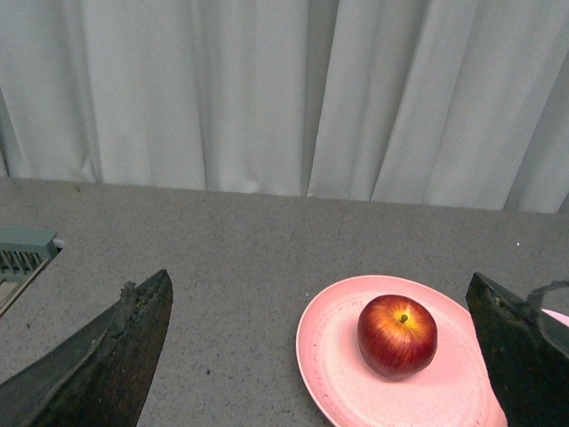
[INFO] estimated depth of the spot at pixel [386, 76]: 22.7 inches
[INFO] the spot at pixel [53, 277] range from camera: 19.1 inches
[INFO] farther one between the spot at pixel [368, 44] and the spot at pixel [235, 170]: the spot at pixel [235, 170]
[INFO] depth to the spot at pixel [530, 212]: 28.1 inches
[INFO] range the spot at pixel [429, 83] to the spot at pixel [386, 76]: 2.7 inches
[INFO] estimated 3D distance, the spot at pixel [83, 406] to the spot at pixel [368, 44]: 23.2 inches
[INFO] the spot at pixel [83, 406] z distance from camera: 2.5 inches
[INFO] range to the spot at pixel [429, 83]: 22.1 inches
